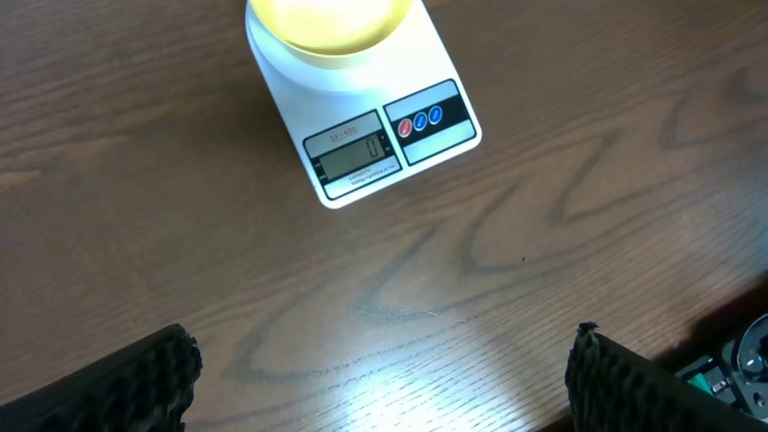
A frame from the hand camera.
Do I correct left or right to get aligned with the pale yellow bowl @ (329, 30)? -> Left!
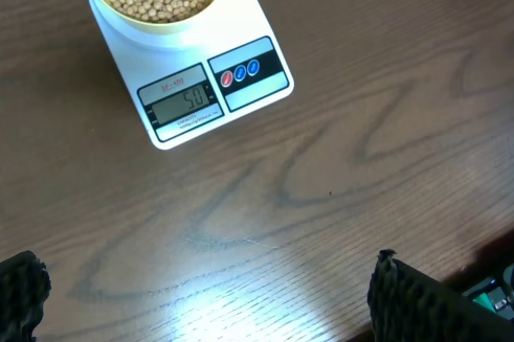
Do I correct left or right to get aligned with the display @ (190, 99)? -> Left!
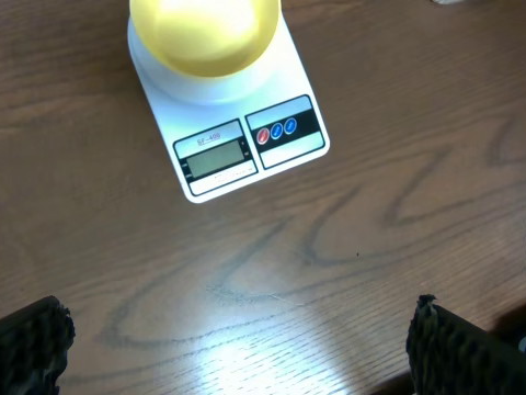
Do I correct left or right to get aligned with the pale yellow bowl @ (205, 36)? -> Left!
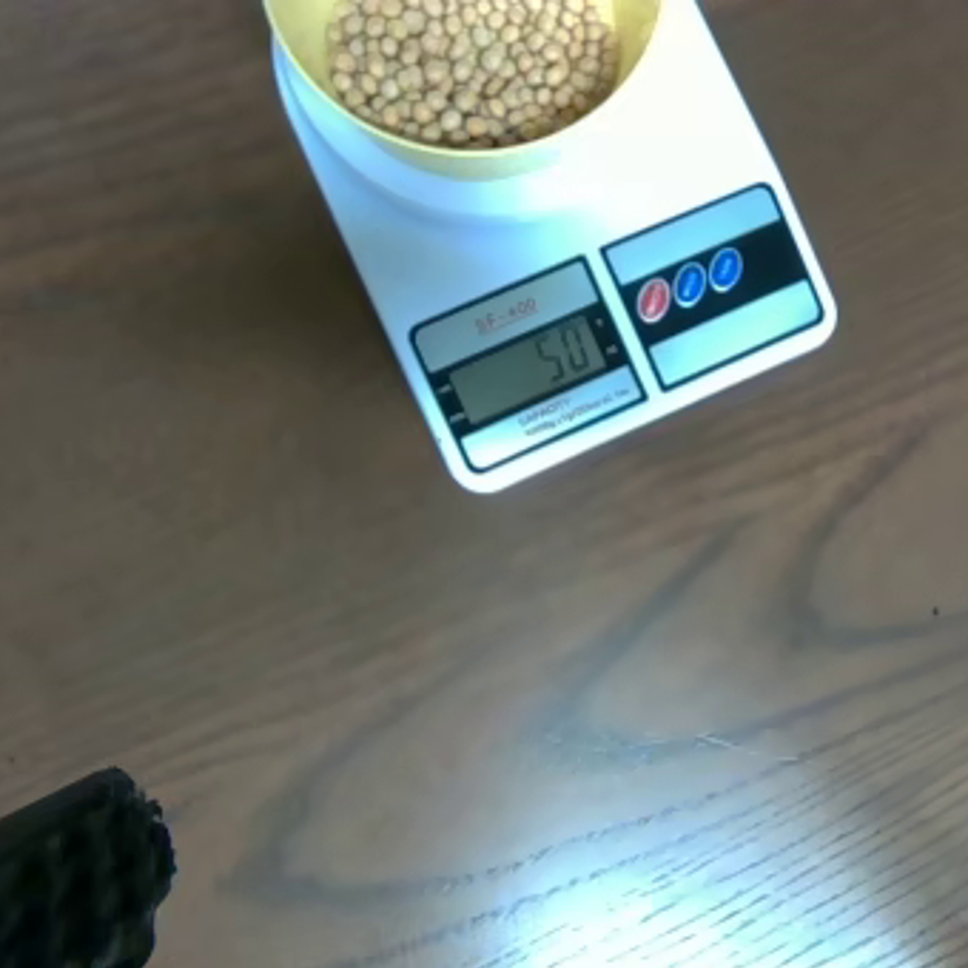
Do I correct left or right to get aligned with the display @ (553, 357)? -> Left!
